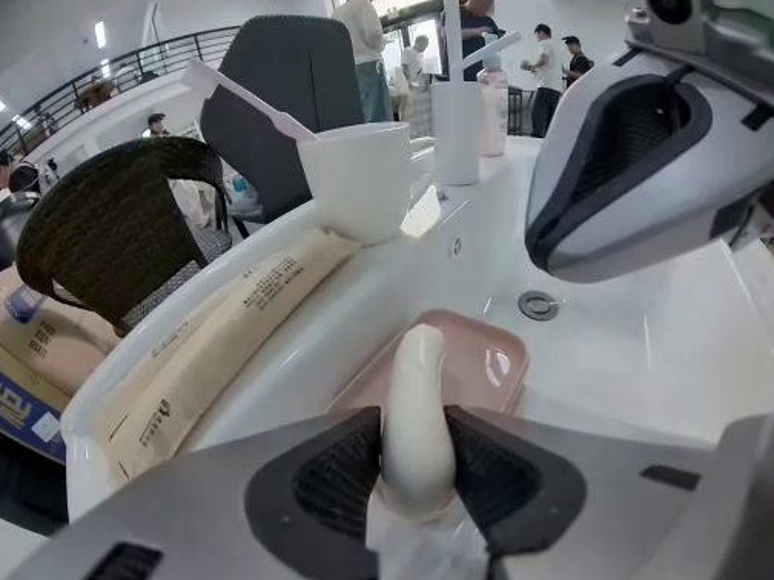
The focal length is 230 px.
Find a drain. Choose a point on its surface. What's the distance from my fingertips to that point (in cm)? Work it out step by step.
Where the fingertips would meet: at (421, 402), depth ≈ 11.0 cm
Drain: at (535, 306), depth ≈ 31.4 cm
Forward = object depth - fingertip depth = 31.4 - 11.0 = 20.4 cm
Right of the fingertips ≈ 18.2 cm
Down from the fingertips ≈ -3.9 cm
Straight-line distance = √(forward² + right² + down²) = √(20.4² + 18.2² + (-3.9)²) = 27.6 cm
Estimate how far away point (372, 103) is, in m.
1.113
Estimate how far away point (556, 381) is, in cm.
23.1
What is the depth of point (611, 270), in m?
0.064
